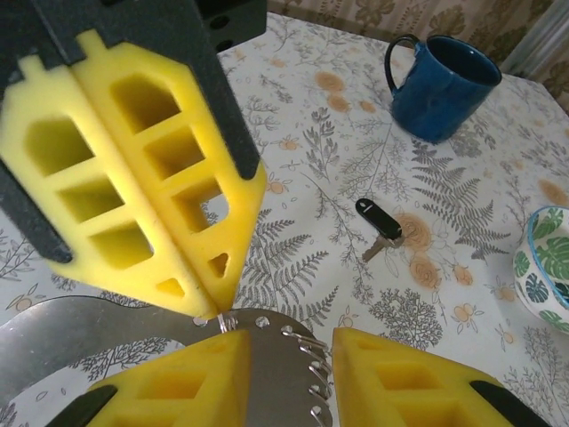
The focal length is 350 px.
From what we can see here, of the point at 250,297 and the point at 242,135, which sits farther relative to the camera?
the point at 250,297

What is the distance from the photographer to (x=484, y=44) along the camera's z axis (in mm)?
640

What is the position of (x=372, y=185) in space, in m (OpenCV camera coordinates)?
(0.084, -0.027, 0.338)

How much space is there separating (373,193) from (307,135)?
3.53 inches

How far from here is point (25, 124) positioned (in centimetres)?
6.4

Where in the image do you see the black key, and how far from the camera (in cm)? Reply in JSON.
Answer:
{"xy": [380, 218], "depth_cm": 31.0}

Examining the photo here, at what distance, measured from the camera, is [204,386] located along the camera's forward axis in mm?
64

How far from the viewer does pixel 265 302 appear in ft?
0.788

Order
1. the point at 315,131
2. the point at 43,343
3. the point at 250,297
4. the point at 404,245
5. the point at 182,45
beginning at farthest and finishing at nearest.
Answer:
the point at 315,131 → the point at 404,245 → the point at 250,297 → the point at 43,343 → the point at 182,45

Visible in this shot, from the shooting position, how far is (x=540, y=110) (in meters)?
0.548

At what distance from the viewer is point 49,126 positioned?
0.217ft

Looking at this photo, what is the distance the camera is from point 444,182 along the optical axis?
372 mm

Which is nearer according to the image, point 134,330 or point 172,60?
point 172,60

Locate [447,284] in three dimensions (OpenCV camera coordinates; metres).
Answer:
(0.136, 0.060, 0.293)

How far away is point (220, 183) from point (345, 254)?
21.9 centimetres

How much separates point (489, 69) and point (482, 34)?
1.081 feet

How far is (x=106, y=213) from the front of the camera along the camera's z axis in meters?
0.072

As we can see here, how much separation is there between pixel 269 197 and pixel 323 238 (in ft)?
0.187

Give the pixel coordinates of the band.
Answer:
(284,382)
